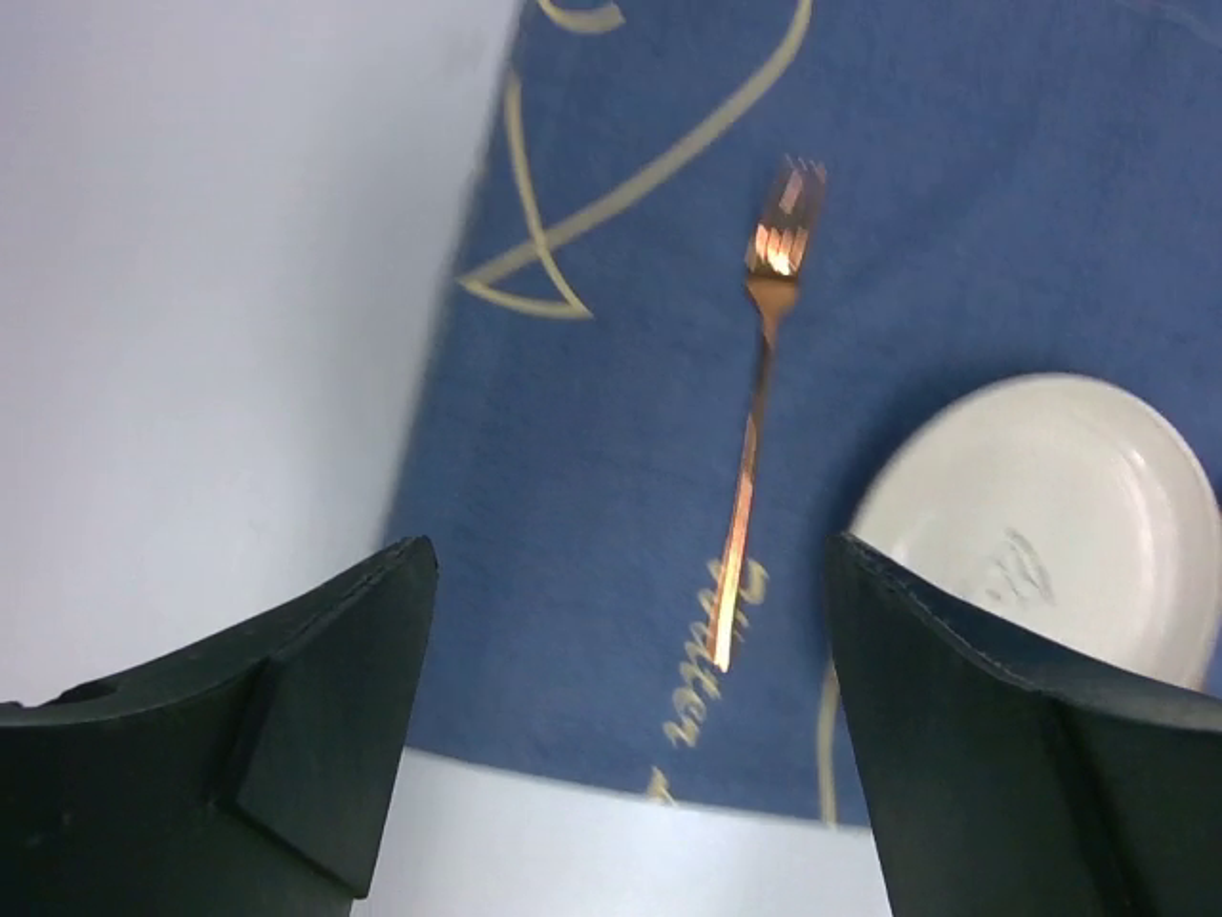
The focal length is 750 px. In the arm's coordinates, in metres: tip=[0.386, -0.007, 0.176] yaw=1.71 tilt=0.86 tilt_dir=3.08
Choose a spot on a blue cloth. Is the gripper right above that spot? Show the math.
Blue cloth: pixel (1020, 153)
Where the gripper would land: (541, 495)
Gap right in the picture ≈ 0.216 m
Gap up in the picture ≈ 0.149 m
Picture right, in the arm's axes = (cos(yaw), sin(yaw)) = (cos(1.71), sin(1.71)) = (-0.139, 0.990)
Picture up, in the arm's axes = (-sin(yaw), cos(yaw)) = (-0.990, -0.139)
Move = gap right * picture right + gap up * picture up = 0.216 * (-0.139, 0.990) + 0.149 * (-0.990, -0.139) = (-0.178, 0.193) m
Target = tip + move = (0.386, -0.007) + (-0.178, 0.193) = (0.208, 0.186) m
Length of the move = sqrt((-0.178)^2 + 0.193^2) = 0.263 m
Lined up (within 0.02 m)? 0.263 >= 0.02, so no
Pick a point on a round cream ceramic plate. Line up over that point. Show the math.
Round cream ceramic plate: pixel (1051, 501)
Where the gripper would land: (541, 495)
Gap right in the picture ≈ 0.242 m
Gap up in the picture ≈ -0.009 m
Picture right, in the arm's axes = (cos(yaw), sin(yaw)) = (cos(1.71), sin(1.71)) = (-0.139, 0.990)
Picture up, in the arm's axes = (-sin(yaw), cos(yaw)) = (-0.990, -0.139)
Move = gap right * picture right + gap up * picture up = 0.242 * (-0.139, 0.990) + (-0.009) * (-0.990, -0.139) = (-0.025, 0.241) m
Target = tip + move = (0.386, -0.007) + (-0.025, 0.241) = (0.361, 0.234) m
Length of the move = sqrt((-0.025)^2 + 0.241^2) = 0.242 m
Lined up already (within 0.02 m)? 0.242 >= 0.02, so no
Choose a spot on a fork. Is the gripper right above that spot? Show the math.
Fork: pixel (795, 201)
Where the gripper would land: (541, 495)
Gap right in the picture ≈ 0.106 m
Gap up in the picture ≈ 0.121 m
Picture right, in the arm's axes = (cos(yaw), sin(yaw)) = (cos(1.71), sin(1.71)) = (-0.139, 0.990)
Picture up, in the arm's axes = (-sin(yaw), cos(yaw)) = (-0.990, -0.139)
Move = gap right * picture right + gap up * picture up = 0.106 * (-0.139, 0.990) + 0.121 * (-0.990, -0.139) = (-0.135, 0.088) m
Target = tip + move = (0.386, -0.007) + (-0.135, 0.088) = (0.251, 0.081) m
Length of the move = sqrt((-0.135)^2 + 0.088^2) = 0.161 m
Lined up (within 0.02 m)? 0.161 >= 0.02, so no
